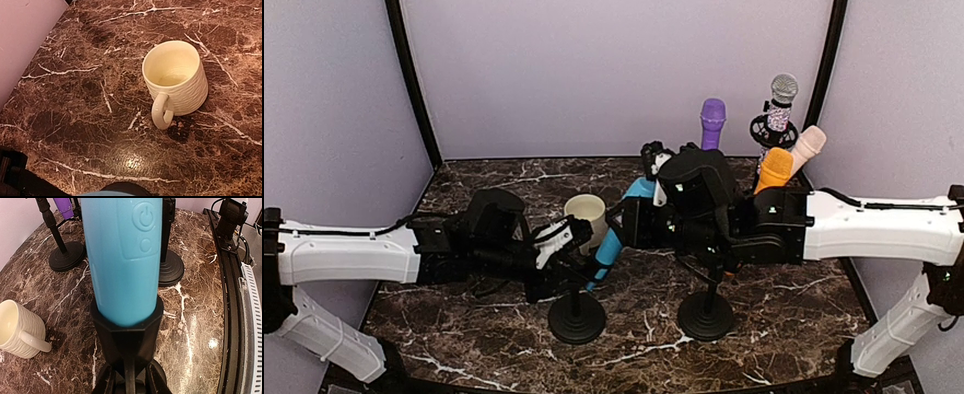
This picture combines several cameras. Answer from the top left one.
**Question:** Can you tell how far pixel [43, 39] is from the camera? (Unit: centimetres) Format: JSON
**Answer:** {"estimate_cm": 72}

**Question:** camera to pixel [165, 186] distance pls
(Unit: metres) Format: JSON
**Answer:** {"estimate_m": 0.32}

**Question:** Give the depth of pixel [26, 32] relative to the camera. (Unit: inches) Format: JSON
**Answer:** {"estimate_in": 26}

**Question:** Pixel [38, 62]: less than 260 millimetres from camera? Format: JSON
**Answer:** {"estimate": false}

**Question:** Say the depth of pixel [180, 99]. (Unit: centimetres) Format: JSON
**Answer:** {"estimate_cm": 33}

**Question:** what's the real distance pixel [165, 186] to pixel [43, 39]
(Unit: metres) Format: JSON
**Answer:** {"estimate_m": 0.64}

